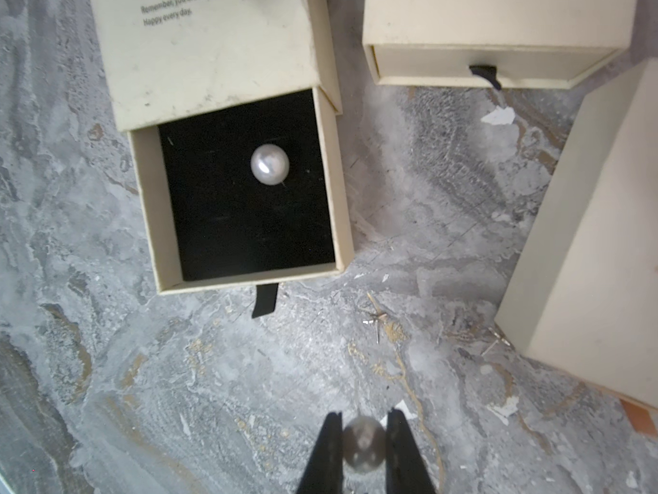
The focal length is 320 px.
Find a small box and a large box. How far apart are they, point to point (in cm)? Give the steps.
Small box: at (534, 20), depth: about 9.6 cm
Large box: at (217, 50), depth: about 11.0 cm
Gap across the image: about 10.1 cm
Depth gap = 11.0 - 9.6 = 1.4 cm
Straight-line distance = sqrt(gap across the image^2 + depth gap^2) = sqrt(10.1^2 + 1.4^2) = 10.2 cm
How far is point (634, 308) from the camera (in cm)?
10.0
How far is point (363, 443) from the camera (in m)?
0.086
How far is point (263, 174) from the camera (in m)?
0.123
